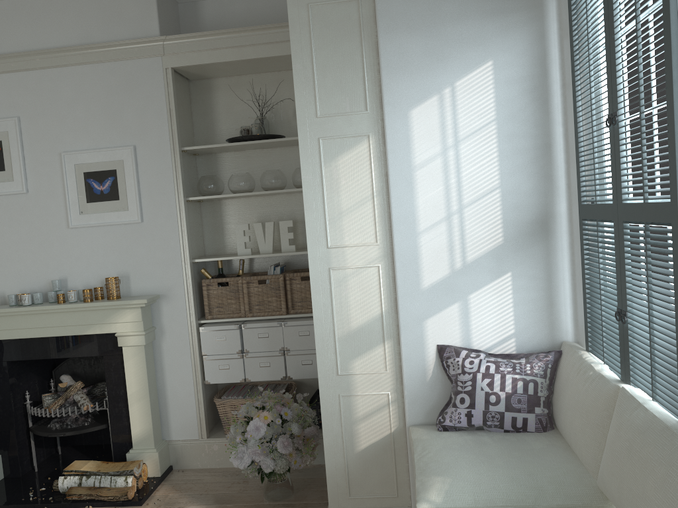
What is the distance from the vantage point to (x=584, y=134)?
2450 mm

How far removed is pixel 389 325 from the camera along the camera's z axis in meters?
2.75

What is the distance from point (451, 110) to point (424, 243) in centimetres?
60

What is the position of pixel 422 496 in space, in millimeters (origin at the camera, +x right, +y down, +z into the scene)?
(289, 837, 2026)

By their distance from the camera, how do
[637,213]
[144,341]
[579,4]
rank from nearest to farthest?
[637,213], [579,4], [144,341]

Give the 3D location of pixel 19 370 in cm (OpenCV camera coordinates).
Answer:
(-217, 80, 399)

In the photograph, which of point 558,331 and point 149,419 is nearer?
point 558,331

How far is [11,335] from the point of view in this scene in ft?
12.5

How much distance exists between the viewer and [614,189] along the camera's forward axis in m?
2.01

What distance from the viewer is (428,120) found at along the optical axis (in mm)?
2630

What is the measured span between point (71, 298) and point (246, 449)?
5.02 ft

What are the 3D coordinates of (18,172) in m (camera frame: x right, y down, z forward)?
(-2.12, -0.53, 3.87)

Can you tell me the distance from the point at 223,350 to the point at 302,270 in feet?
2.53

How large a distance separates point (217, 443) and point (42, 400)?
1.24 metres

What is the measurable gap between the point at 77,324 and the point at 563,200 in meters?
2.97

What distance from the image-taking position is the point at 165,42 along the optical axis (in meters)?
3.71

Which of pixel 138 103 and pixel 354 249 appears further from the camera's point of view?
pixel 138 103

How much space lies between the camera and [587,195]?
232cm

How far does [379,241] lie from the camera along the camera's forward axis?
2727mm

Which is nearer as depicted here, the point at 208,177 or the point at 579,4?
the point at 579,4

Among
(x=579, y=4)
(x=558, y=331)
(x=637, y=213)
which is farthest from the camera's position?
(x=558, y=331)

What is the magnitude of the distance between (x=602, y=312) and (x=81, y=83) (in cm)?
337

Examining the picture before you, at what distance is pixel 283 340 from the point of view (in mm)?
3789
